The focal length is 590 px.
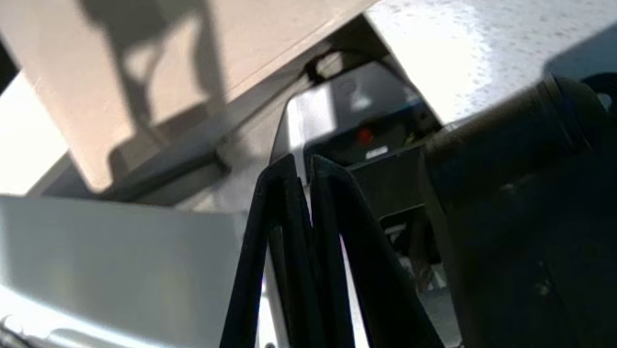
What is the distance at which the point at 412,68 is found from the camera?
44.4 centimetres

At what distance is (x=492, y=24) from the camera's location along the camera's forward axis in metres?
0.416

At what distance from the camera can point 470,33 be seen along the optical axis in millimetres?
422

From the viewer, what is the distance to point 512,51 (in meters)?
0.413

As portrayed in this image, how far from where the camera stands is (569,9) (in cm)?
39.6

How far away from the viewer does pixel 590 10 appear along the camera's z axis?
39.1 centimetres

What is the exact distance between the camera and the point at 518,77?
16.36 inches

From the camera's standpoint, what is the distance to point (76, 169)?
0.609 metres
